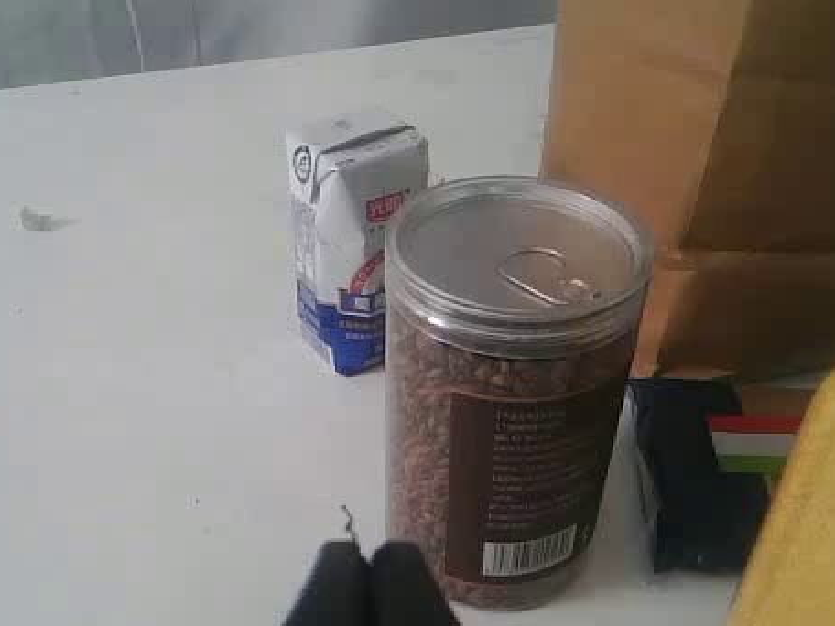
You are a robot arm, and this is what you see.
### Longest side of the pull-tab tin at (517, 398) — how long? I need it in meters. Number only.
0.138

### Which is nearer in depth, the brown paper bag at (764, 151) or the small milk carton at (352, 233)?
brown paper bag

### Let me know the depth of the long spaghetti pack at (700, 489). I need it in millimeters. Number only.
310

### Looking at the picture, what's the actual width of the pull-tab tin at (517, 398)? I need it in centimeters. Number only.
6.7

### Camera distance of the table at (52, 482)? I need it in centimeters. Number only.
35.0

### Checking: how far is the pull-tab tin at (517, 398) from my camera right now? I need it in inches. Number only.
9.5

